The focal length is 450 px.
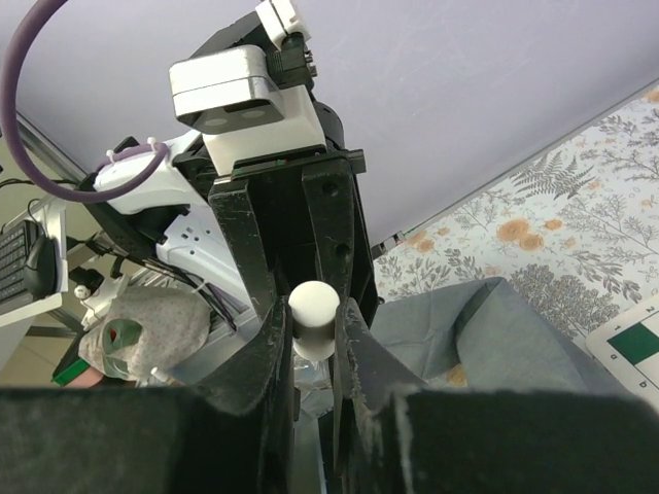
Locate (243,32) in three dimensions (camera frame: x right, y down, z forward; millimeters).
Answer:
(-36, -90, 186)

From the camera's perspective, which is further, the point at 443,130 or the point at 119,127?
the point at 443,130

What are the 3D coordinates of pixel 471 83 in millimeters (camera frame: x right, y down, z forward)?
(237, -273, 752)

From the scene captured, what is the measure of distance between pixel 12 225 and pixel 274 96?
824 millimetres

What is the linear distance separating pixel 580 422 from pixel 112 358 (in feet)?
3.160

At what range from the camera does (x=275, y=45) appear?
0.184m

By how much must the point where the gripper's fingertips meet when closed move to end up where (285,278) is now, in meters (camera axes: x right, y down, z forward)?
(-0.021, -0.002, 0.109)

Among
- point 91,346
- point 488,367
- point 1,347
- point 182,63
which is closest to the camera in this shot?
point 182,63

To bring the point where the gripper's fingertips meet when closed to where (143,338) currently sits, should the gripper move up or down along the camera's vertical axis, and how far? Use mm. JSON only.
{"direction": "down", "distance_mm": 159}

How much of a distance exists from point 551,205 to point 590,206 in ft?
0.172

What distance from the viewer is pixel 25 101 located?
2.205 ft

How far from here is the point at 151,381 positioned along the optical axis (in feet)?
2.804

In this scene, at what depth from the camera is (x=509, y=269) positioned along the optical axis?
0.613 m

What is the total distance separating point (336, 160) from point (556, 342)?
340 millimetres

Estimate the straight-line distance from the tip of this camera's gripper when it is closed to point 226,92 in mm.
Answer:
96

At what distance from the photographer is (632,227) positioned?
1.798 ft

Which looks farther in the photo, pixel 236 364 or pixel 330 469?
pixel 330 469

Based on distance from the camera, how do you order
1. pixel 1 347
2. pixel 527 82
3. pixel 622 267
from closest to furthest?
1. pixel 622 267
2. pixel 527 82
3. pixel 1 347

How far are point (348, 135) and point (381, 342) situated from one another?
40.8cm

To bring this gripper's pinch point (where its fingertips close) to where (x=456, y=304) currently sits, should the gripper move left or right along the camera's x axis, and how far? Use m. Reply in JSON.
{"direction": "right", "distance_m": 0.151}

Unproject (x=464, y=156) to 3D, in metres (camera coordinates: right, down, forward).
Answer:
(0.247, -0.165, 0.823)

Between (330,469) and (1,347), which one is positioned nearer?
(330,469)

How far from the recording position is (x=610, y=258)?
0.535m

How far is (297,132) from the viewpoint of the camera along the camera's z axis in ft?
0.721

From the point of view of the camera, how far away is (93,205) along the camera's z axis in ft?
1.657

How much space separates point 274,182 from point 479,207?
1.913ft

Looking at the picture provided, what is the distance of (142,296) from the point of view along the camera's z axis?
897 mm
